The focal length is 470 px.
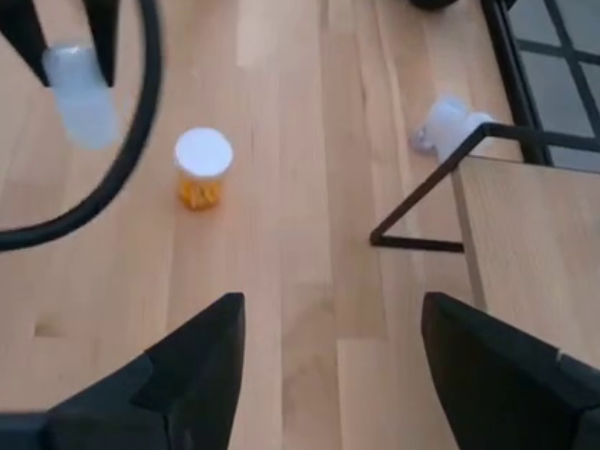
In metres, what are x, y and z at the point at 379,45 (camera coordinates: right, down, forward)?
(0.096, -0.218, 0.568)

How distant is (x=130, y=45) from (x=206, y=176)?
0.213 metres

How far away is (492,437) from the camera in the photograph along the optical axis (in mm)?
77

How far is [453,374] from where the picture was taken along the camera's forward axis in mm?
90

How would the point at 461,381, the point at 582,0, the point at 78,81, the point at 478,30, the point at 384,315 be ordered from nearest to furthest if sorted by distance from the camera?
the point at 461,381, the point at 78,81, the point at 384,315, the point at 478,30, the point at 582,0

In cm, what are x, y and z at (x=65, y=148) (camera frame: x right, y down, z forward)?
(-20.9, -6.8, 40.6)

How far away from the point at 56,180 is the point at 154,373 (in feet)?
1.255

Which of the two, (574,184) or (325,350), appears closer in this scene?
(574,184)

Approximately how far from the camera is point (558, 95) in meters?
2.052

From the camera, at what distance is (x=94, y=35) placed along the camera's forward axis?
250 mm

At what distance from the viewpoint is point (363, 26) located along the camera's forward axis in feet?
1.890

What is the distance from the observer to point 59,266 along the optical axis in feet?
1.192

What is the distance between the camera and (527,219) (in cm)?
31.1

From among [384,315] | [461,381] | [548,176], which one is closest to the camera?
[461,381]

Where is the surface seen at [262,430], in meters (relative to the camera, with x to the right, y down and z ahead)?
(-0.029, 0.158, 0.351)

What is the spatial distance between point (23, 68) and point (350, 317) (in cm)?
38.3

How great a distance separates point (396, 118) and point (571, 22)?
7.693 ft

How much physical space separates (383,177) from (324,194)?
71 millimetres

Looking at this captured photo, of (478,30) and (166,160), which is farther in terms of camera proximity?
(478,30)

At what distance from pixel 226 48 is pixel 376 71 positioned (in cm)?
17.5

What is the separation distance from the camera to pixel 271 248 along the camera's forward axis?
0.418m

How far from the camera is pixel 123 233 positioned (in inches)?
15.28
